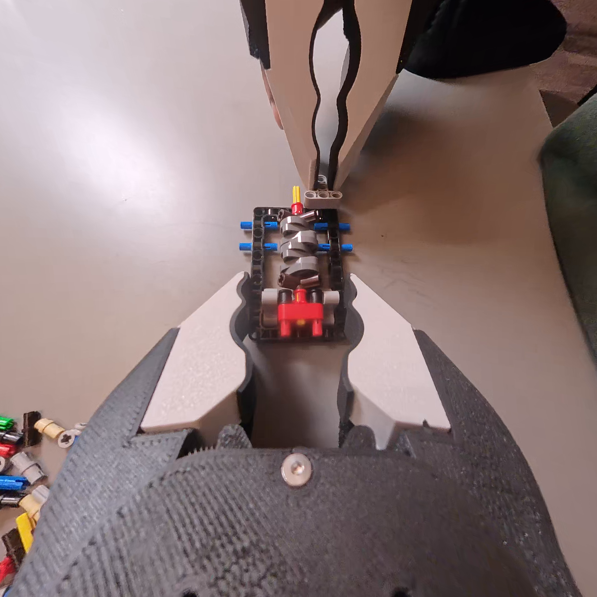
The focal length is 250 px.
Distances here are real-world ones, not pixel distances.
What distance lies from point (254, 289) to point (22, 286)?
13.4 cm

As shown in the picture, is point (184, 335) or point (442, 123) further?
point (442, 123)

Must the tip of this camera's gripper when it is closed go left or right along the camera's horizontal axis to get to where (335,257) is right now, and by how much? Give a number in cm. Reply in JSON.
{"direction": "right", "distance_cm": 2.4}

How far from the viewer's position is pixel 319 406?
13.8 centimetres

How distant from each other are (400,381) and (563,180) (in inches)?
9.35

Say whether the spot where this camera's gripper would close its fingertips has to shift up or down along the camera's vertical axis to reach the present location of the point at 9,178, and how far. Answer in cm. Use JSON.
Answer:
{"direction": "up", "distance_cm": 6.5}

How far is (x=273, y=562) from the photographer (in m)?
0.039

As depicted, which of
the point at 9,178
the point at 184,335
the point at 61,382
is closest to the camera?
the point at 184,335

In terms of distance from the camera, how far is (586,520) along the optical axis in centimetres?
12.9

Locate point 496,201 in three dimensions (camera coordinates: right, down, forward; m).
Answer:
(0.150, -0.074, 0.190)

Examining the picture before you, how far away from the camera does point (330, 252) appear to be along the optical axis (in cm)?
15.7

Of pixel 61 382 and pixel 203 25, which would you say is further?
pixel 203 25

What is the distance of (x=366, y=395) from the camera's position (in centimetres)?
6.9

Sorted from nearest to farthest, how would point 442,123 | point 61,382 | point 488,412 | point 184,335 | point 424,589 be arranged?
point 424,589, point 488,412, point 184,335, point 61,382, point 442,123

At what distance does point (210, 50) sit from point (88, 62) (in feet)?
0.321

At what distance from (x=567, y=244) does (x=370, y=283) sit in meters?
0.148

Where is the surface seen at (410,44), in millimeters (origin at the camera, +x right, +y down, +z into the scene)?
(51, -115, 113)

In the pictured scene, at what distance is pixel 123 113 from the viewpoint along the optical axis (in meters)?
0.190

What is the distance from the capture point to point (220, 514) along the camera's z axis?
0.044 meters

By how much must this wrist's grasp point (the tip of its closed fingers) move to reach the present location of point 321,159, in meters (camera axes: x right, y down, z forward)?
(0.017, -0.090, 0.037)

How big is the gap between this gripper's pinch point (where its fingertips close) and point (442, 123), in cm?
18.9

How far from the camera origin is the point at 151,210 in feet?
0.549

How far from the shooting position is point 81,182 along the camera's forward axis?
0.557 ft

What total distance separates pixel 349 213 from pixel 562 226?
157mm

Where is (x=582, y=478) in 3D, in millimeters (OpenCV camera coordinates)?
(154, 97, 135)

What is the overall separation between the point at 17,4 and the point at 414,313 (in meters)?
0.418

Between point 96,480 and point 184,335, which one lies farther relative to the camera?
point 184,335
